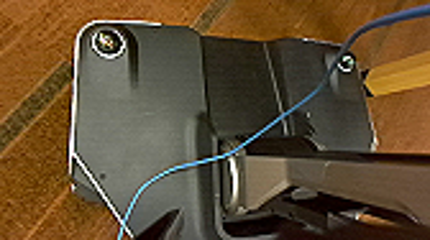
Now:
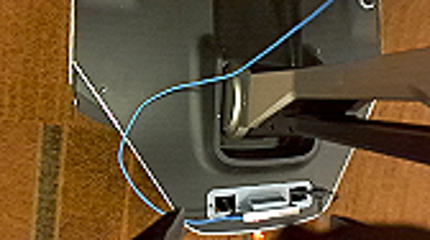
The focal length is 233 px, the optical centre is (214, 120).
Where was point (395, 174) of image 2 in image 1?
hidden
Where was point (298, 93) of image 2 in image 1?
[292, 180]
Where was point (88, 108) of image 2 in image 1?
[85, 195]
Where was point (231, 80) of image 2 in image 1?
[228, 159]
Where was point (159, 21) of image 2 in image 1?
[156, 105]
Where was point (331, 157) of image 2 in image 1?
hidden
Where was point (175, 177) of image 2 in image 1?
out of view
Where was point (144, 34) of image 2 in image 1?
[142, 118]
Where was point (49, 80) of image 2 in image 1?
[47, 157]
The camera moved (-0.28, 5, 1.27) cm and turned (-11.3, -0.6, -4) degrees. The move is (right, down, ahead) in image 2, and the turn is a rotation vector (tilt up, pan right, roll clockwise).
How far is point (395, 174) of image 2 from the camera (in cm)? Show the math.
Same point in image 1: hidden, so can't triangulate
Estimated depth: about 99.4 cm
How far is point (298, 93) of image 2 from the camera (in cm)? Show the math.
Same point in image 1: (292, 180)
Lens distortion: small
Without the rotation = (292, 180) rotated by (11.3, 0.6, 4) degrees = (289, 138)
Disparity in y = 138 - 93 = 45 px
Pixels from centre = 138 - 120 = 18 px
Depth = (focal length * move down - pixels from centre * move ahead) / disparity = (233 * 5 - 18 * 1.27) / 45 = (1165 - 22.86) / 45 = 1142.14 / 45 = 25.4 cm
